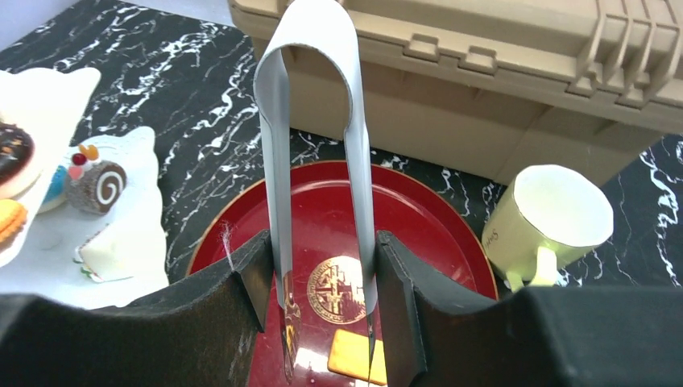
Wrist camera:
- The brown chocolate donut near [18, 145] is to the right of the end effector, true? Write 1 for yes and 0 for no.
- 0
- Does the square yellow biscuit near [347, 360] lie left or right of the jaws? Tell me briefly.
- The square yellow biscuit near [347, 360]? right.
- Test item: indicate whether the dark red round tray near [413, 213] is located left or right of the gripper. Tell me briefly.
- Easy: right.
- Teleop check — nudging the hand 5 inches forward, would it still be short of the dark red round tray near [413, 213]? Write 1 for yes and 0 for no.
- 1
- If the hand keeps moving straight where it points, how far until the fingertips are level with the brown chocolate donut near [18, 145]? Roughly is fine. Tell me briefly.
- About 4 inches, forward only.
